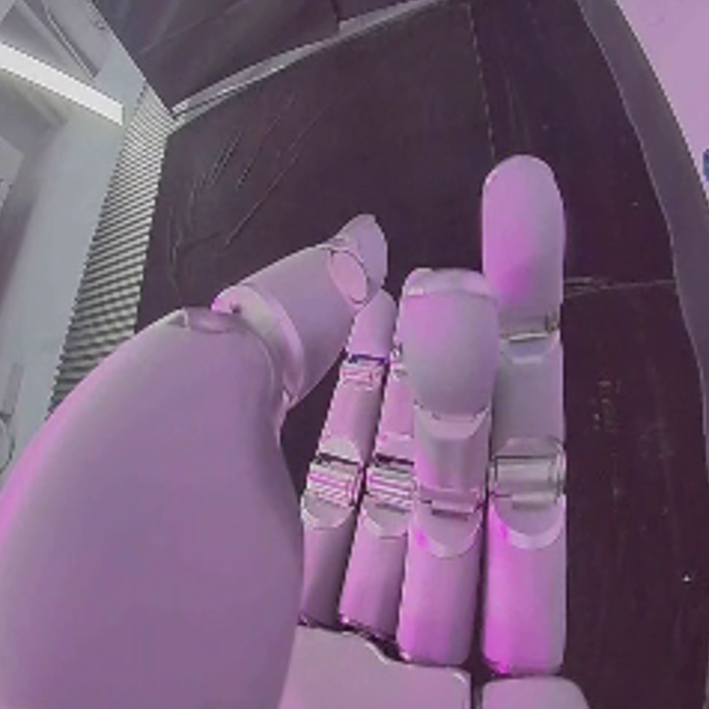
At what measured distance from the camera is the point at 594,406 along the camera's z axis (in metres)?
0.73

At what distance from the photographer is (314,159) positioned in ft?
3.40

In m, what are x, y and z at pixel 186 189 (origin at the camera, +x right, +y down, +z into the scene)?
(-0.510, -0.427, 1.153)

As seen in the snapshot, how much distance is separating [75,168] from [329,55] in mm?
1441

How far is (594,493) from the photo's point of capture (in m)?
0.68

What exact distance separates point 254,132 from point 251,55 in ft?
0.94

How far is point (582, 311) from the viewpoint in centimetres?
77.8

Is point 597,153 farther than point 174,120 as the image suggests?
No

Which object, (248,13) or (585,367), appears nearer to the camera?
(585,367)

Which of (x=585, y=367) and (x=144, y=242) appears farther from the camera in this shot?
(x=144, y=242)

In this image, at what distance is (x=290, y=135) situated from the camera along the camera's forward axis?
3.572 ft

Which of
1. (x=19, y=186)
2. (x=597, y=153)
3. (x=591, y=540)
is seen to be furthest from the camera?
(x=19, y=186)

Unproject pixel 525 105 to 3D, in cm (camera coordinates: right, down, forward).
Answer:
(44.2, -48.7, 91.9)

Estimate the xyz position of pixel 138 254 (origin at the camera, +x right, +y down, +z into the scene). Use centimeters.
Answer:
(-66.7, -26.5, 113.2)

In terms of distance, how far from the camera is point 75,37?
1.82 metres

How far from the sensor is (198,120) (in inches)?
49.24

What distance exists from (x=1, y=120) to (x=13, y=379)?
3.621ft

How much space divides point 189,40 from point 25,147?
4.123ft

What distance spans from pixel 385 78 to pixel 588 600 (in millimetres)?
1088

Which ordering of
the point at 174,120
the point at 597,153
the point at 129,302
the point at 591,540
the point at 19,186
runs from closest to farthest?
the point at 591,540
the point at 597,153
the point at 129,302
the point at 174,120
the point at 19,186

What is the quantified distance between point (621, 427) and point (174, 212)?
1236 millimetres

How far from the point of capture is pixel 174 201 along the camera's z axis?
1.15 metres

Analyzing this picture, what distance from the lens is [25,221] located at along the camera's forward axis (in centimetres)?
161.4
